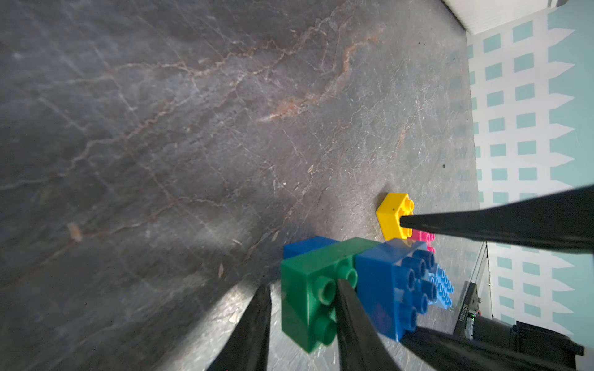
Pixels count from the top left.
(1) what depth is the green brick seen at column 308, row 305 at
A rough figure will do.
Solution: about 8 cm
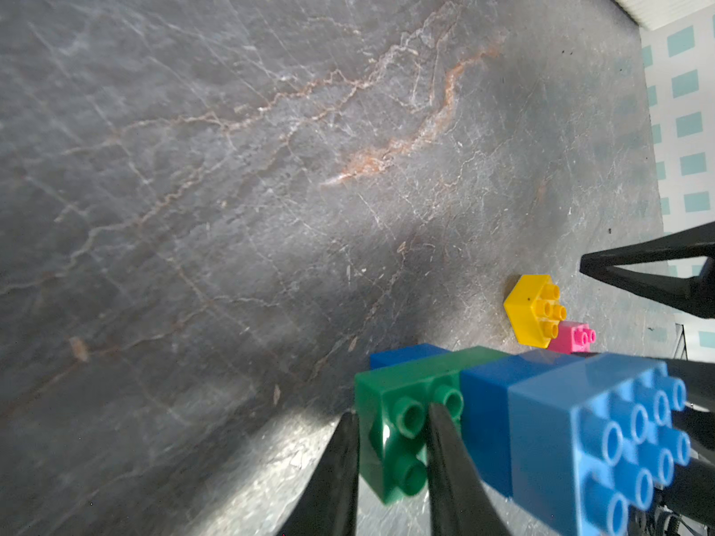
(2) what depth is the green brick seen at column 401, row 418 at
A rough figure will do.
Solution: about 9 cm
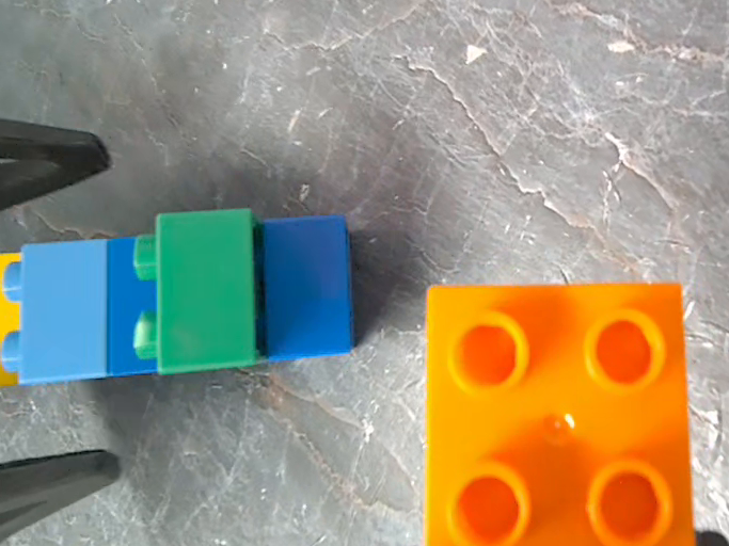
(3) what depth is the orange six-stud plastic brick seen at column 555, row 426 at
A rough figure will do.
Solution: about 9 cm
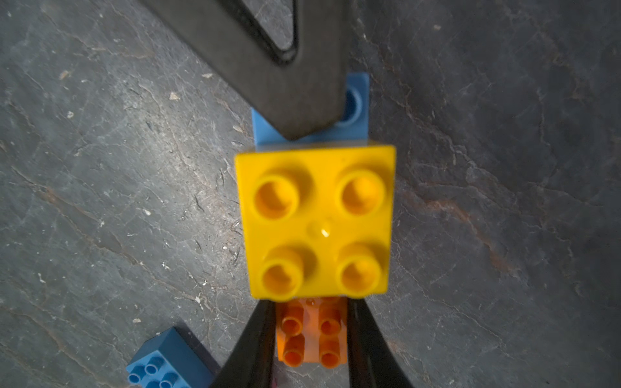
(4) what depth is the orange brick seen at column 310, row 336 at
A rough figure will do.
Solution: about 9 cm
